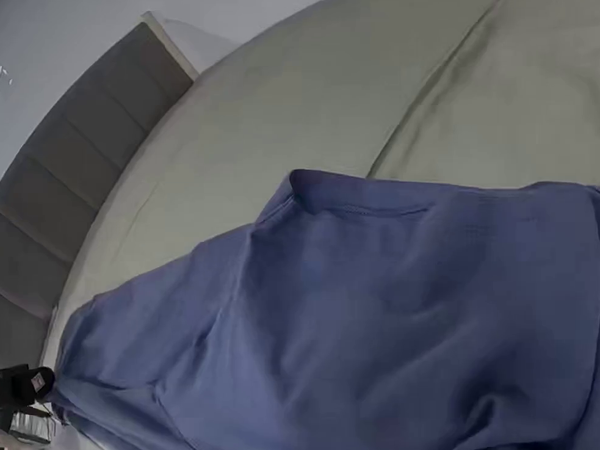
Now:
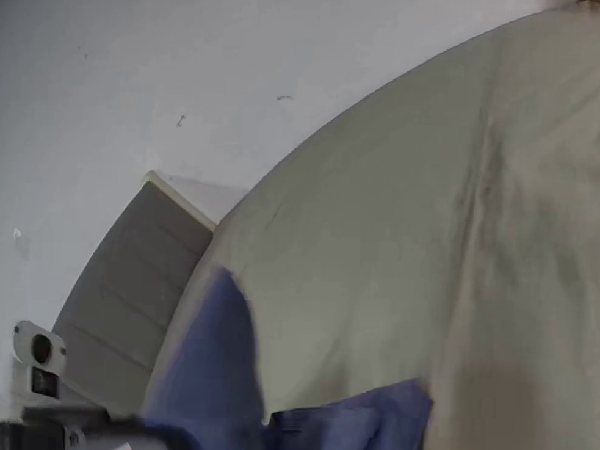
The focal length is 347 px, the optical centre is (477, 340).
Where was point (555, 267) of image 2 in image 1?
[496, 142]
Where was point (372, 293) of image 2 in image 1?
[308, 141]
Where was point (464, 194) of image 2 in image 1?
[436, 65]
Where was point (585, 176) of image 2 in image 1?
[566, 75]
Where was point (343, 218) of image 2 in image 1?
[313, 72]
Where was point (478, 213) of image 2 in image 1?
[441, 83]
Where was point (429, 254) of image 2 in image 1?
[376, 112]
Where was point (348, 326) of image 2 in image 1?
[274, 169]
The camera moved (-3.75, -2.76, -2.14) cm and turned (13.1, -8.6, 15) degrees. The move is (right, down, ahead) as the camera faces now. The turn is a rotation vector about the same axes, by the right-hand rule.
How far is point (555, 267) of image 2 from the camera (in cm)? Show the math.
Same point in image 1: (496, 142)
Lens distortion: too large to triangulate
Estimated depth: about 23.3 cm
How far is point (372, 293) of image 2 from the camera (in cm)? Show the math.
Same point in image 1: (308, 141)
Lens distortion: too large to triangulate
Estimated depth: about 31.2 cm
